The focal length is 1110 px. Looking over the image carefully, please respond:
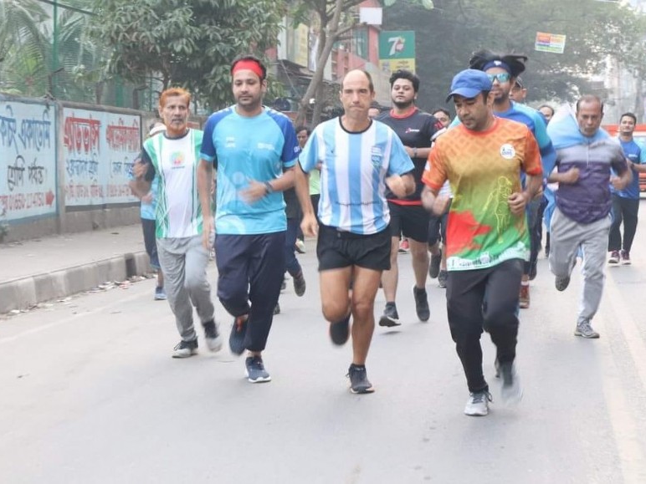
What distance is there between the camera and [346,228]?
636cm

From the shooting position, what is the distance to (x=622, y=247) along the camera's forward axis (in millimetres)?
13957

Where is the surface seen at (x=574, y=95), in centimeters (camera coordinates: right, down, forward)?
(1249, -728, 5504)

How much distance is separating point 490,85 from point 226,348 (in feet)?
10.9

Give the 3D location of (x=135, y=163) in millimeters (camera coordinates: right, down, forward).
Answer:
(-1333, -558, 7848)

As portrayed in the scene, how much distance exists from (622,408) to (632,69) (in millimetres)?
54891

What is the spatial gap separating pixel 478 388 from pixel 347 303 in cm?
94

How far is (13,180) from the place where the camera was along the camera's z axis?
49.3 ft

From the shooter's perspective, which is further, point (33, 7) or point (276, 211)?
point (33, 7)

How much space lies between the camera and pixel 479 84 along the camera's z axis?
5604mm

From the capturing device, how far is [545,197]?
11656mm

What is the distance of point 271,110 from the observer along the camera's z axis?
6.72 m

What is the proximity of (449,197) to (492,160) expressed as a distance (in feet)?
0.95

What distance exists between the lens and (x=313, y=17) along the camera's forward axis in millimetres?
31484

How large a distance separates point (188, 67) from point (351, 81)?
13855mm

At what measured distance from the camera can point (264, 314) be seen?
22.6ft

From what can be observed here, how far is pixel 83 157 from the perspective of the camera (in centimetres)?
1747

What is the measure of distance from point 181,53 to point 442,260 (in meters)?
9.13

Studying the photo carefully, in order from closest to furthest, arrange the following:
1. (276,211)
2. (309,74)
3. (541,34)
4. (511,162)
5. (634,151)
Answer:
(511,162) → (276,211) → (634,151) → (309,74) → (541,34)

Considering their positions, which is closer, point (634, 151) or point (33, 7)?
point (634, 151)

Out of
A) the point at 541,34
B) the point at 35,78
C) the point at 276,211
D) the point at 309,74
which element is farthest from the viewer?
the point at 541,34

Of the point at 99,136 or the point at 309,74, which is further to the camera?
the point at 309,74

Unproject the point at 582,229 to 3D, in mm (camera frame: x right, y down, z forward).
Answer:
(1951, -94, 8318)
